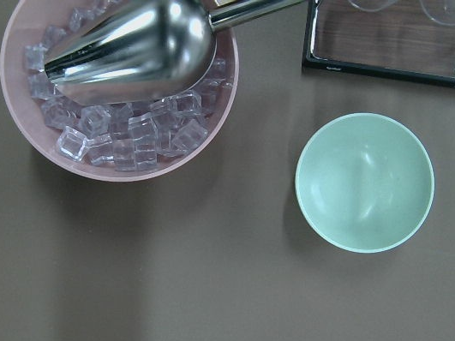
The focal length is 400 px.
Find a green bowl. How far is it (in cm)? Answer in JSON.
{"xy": [365, 180], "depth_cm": 43.0}
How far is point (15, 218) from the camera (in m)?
0.417
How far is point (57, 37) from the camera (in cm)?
36.5
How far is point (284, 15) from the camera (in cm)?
44.5
